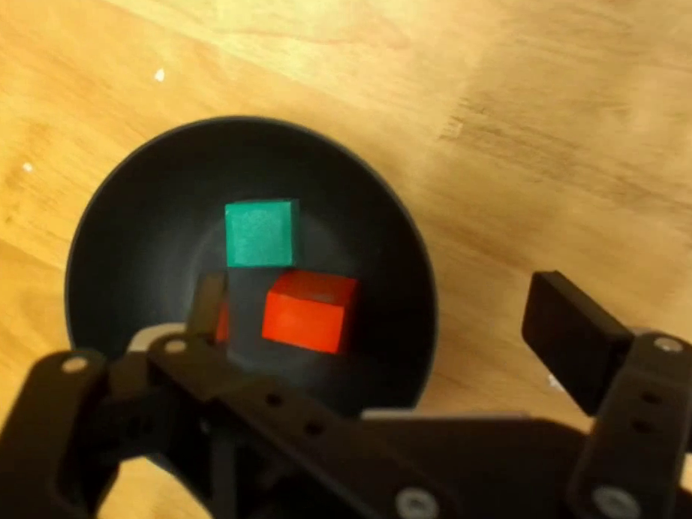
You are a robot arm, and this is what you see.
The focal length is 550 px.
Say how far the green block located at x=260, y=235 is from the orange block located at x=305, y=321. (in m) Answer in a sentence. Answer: Measured in 3D, the distance from the green block located at x=260, y=235 to the orange block located at x=305, y=321 is 0.049m.
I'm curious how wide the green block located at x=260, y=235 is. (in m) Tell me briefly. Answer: The green block located at x=260, y=235 measures 0.035m across.
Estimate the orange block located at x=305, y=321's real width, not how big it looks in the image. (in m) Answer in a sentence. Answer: To grasp the orange block located at x=305, y=321, the gripper must open about 0.039m.
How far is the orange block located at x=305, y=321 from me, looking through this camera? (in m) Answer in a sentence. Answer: The distance from the camera to the orange block located at x=305, y=321 comes out to 0.256m.
